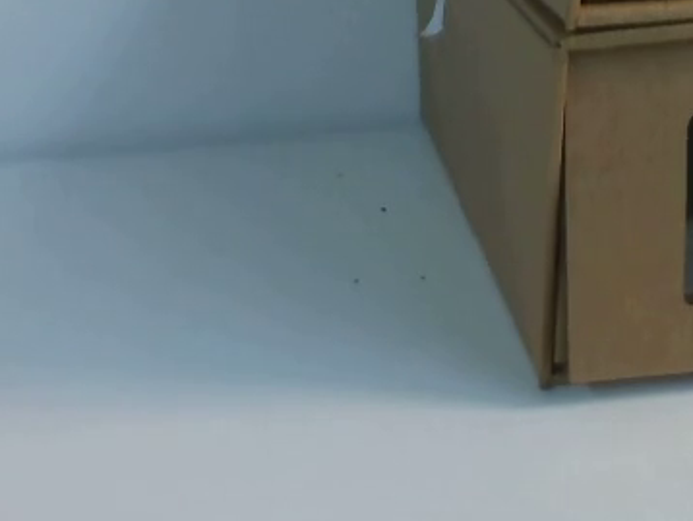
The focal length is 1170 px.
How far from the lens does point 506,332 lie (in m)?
0.515

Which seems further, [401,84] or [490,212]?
[401,84]

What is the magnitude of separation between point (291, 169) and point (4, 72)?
0.185m

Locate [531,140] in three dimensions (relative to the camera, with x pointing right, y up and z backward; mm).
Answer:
(72, 46, -456)

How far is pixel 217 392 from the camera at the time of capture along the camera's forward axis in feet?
1.579

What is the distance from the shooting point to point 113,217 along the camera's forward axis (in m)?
0.651

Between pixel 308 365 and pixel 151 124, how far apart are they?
301mm

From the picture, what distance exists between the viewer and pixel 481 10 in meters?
0.536

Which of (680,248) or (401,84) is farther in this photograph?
(401,84)

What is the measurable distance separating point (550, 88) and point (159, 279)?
0.783 ft

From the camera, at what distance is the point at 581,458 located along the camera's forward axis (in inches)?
16.84

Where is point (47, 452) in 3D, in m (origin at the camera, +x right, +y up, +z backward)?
(-0.114, -0.073, -0.448)

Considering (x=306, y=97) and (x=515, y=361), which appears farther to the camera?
(x=306, y=97)

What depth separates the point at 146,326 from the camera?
0.535 metres

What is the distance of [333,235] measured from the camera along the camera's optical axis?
61.5cm

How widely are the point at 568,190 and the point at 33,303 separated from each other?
27.0cm

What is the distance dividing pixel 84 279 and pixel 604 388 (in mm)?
263

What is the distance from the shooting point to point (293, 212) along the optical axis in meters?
0.647

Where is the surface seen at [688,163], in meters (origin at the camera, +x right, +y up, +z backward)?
(0.127, 0.036, -0.439)

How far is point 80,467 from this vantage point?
43.7cm

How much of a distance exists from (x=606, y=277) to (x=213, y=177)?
0.315m
